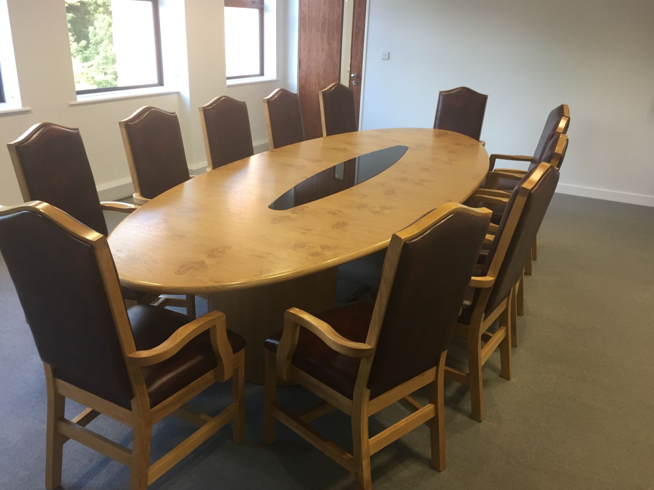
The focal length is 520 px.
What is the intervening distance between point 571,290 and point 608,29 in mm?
2915

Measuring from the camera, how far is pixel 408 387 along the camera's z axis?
172cm

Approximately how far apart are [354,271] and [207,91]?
9.59ft

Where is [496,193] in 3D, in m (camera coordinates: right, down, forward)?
(0.97, -0.29, 3.01)

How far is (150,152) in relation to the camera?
8.84 feet

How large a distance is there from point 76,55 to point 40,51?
0.55 metres

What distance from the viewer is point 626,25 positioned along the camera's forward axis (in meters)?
4.73

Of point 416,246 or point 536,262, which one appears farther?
point 536,262

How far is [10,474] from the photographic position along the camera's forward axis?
176 centimetres

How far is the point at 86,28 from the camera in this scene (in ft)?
14.2

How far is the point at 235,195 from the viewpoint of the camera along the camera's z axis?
2307mm

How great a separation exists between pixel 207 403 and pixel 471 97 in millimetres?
3420

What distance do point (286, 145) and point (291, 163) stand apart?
91 centimetres

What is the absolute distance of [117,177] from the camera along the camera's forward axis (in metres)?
4.60

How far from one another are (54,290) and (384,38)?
520cm

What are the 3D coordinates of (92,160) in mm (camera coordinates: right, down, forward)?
(-1947, -700, 4352)

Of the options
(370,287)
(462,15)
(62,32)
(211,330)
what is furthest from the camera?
(462,15)

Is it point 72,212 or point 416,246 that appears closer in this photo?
point 416,246

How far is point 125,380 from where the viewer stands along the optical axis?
142 centimetres

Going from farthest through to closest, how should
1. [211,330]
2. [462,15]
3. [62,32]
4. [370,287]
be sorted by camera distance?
[462,15] → [62,32] → [370,287] → [211,330]

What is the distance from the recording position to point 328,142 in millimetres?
3537

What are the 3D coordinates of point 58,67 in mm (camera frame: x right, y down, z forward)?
(-2005, -1323, 3912)

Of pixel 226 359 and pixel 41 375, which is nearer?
pixel 226 359
